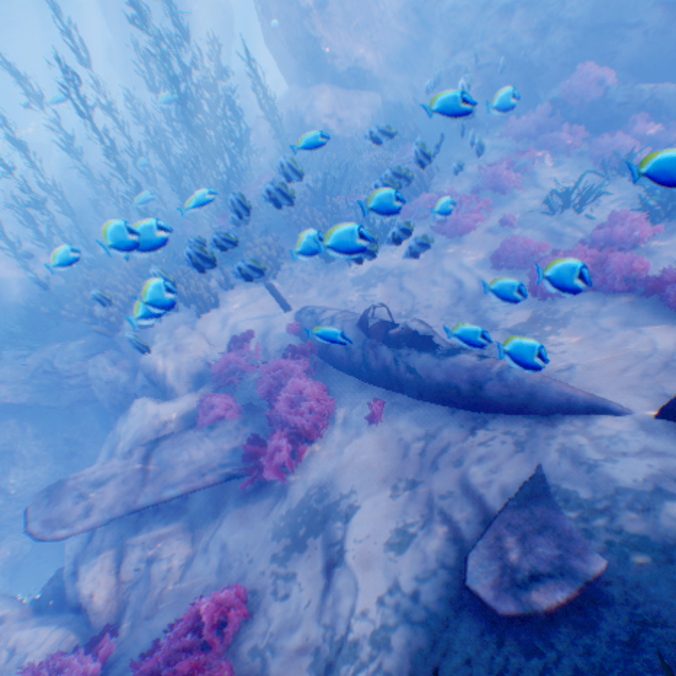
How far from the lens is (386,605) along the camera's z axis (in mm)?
4350

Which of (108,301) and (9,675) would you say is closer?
(9,675)

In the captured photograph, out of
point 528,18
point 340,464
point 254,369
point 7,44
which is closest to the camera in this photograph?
point 340,464

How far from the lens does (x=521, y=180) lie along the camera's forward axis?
13.5 m

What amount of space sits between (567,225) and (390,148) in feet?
24.2

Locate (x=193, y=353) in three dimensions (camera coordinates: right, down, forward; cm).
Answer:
(-354, 42, 1166)

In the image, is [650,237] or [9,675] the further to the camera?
[650,237]

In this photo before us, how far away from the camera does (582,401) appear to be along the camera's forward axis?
5.27 metres

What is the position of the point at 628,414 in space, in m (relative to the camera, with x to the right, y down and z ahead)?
(3.15, 0.83, 4.82)

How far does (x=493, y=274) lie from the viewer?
1092 cm

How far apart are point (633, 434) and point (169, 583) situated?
6948 millimetres

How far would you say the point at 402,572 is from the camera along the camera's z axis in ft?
15.0

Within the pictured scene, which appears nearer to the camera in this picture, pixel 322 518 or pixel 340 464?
pixel 322 518

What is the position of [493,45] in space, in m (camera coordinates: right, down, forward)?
(5.58, -10.30, 16.89)

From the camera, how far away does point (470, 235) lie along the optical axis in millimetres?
12658

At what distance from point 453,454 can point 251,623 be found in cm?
314

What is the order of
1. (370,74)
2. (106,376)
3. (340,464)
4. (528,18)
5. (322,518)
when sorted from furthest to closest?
(370,74)
(528,18)
(106,376)
(340,464)
(322,518)

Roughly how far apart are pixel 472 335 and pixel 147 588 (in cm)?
648

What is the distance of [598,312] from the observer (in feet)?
25.4

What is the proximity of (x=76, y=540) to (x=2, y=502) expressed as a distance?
291 inches

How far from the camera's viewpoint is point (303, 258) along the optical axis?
24.2ft

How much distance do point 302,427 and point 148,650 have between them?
3.71 metres

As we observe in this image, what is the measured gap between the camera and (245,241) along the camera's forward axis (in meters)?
14.3
